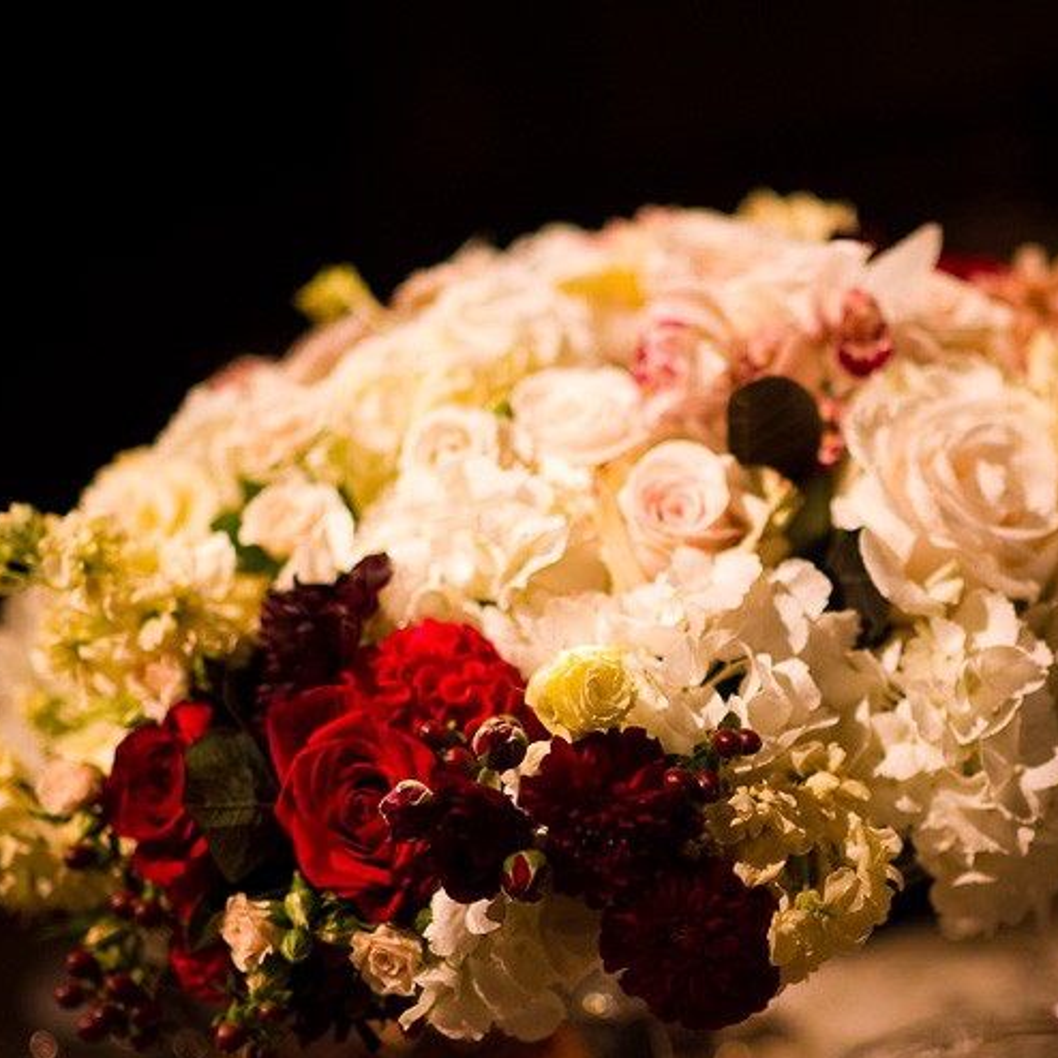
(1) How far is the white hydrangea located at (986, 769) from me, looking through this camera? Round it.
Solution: 95 cm
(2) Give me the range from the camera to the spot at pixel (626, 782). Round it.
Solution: 92 cm
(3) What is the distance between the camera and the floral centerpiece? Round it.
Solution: 94 cm
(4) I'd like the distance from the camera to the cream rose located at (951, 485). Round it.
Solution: 97 cm
